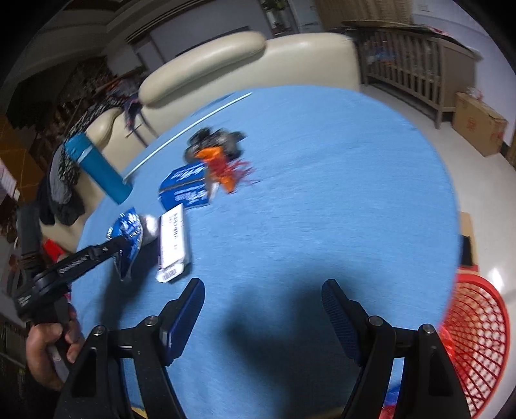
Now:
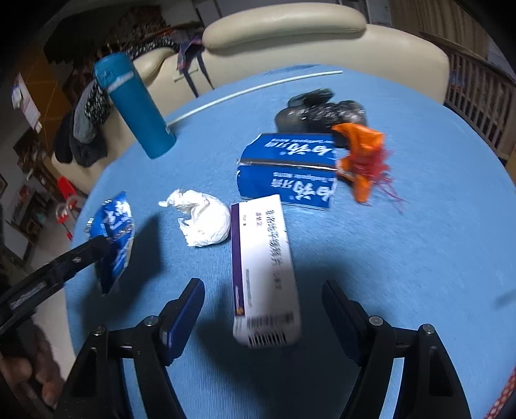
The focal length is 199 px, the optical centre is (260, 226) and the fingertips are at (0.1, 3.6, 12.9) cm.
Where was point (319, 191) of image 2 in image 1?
[199, 194]
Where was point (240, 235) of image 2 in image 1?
[161, 230]
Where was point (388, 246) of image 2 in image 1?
[243, 212]
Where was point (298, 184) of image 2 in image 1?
[188, 194]
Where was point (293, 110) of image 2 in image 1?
[190, 148]
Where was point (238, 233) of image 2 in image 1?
[160, 230]
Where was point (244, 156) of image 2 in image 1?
[161, 188]
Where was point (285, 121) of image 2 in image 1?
[188, 156]
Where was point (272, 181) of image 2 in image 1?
[176, 197]
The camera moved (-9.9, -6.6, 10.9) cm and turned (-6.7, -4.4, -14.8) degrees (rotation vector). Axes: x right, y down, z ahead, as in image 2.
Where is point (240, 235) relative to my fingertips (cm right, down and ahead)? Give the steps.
In image 1: (161, 230)
Lens distortion: too large to triangulate
Estimated depth: about 15.8 cm
Right of the camera = (x - centre x) * depth / focal length = (240 - 260) * 15.8 / 199 = -1.6 cm
Down from the camera = (y - centre y) * depth / focal length = (235 - 226) * 15.8 / 199 = 0.7 cm
From the fingertips = (right, down, depth) - fingertips = (-1.6, 0.7, 15.8) - (0.1, 3.6, 12.9) = (-1.7, -2.9, 2.9) cm
Would closing now pinch that exact spot? no
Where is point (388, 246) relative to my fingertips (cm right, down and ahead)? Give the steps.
In image 1: (243, 212)
Lens distortion: too large to triangulate
Estimated depth: about 14.0 cm
Right of the camera: about 10.7 cm
Down from the camera: about 1.7 cm
From the fingertips = (right, down, depth) - fingertips = (10.7, 1.7, 14.0) - (0.1, 3.6, 12.9) = (10.6, -1.9, 1.1) cm
Would closing now pinch that exact spot? no
